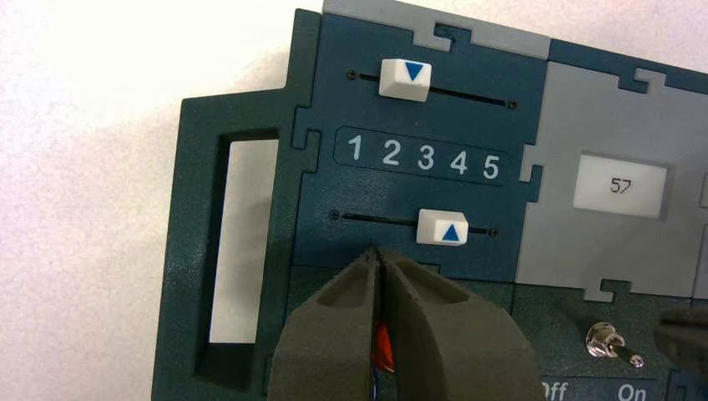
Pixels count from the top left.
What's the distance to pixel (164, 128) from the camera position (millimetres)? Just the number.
205
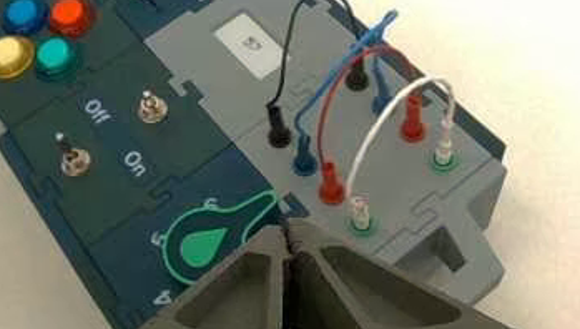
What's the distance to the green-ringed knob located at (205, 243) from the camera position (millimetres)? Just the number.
346
